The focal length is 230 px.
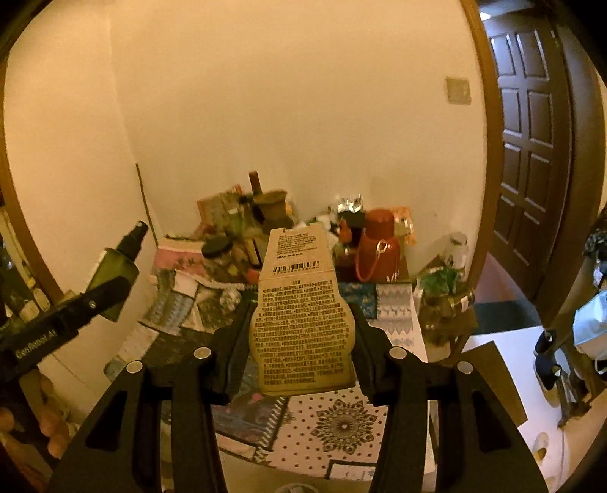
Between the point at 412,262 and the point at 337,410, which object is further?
the point at 412,262

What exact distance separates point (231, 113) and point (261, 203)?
0.417 m

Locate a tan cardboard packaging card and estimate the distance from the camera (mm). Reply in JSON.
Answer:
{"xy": [300, 315], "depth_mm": 99}

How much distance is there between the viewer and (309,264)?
0.120 m

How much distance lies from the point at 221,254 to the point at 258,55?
0.646 m

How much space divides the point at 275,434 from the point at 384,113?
2.707 feet

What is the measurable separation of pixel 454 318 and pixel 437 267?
0.685 feet

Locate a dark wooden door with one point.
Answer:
(531, 152)

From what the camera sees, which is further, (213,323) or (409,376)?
(213,323)

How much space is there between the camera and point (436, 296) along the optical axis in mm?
645

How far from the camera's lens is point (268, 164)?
77.2 cm

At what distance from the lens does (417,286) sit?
70.9 cm

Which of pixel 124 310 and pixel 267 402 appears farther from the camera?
pixel 124 310

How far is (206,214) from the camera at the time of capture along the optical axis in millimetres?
916

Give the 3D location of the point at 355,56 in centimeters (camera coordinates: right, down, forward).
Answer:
(17.1, -57.7, 49.8)

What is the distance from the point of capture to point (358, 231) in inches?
21.12

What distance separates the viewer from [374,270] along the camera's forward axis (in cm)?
48.9

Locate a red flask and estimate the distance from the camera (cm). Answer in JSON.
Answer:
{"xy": [379, 247], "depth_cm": 46.5}

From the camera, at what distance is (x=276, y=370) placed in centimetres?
8.6

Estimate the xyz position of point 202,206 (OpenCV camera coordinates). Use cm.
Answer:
(-40.1, -18.5, 91.5)
